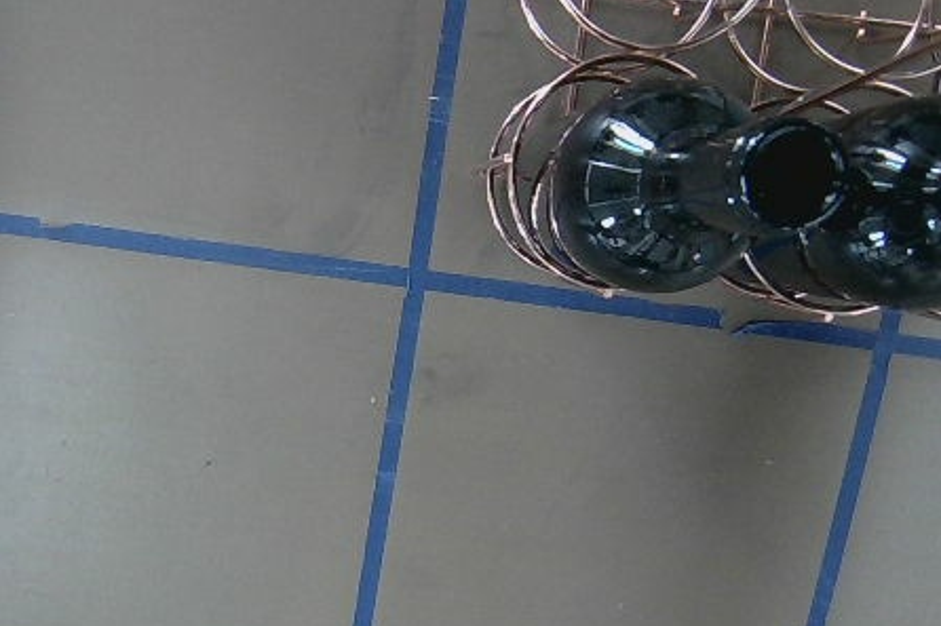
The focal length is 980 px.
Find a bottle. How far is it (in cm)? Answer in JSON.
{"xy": [669, 178], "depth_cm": 28.5}
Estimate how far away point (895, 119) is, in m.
0.29
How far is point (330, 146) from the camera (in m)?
0.48
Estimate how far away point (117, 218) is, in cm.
48.5
